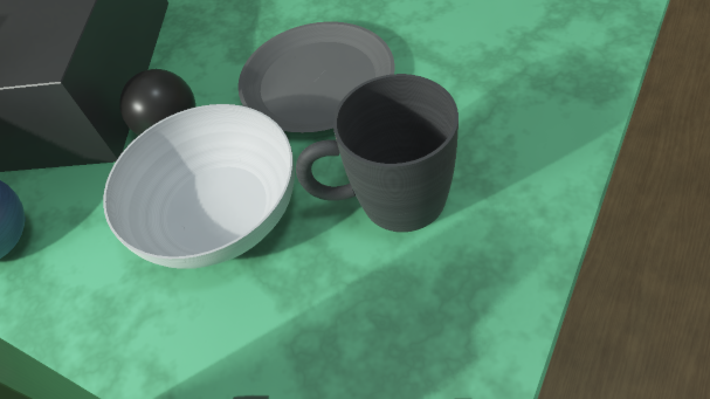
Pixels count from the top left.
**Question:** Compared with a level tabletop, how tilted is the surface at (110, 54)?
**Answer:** ~90 degrees

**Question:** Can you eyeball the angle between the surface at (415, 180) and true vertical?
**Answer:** ~2 degrees

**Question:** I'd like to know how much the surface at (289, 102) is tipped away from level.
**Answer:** ~0 degrees

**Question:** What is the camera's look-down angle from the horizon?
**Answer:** ~54 degrees

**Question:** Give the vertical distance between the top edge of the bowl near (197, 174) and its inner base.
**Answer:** ~4 centimeters

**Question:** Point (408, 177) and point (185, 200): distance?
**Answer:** ~18 centimeters

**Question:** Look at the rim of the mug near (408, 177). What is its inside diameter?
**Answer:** ~7 centimeters

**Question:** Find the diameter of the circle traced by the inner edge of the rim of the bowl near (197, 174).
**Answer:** ~13 centimeters

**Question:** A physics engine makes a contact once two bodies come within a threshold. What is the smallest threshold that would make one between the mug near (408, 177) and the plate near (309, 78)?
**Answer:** ~4 centimeters

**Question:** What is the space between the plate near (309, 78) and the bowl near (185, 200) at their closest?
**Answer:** ~2 centimeters

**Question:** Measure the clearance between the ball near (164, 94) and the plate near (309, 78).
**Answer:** ~4 centimeters

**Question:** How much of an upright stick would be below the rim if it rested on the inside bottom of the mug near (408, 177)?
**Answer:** ~8 centimeters

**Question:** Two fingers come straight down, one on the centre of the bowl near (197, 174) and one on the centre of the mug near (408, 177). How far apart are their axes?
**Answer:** ~14 centimeters

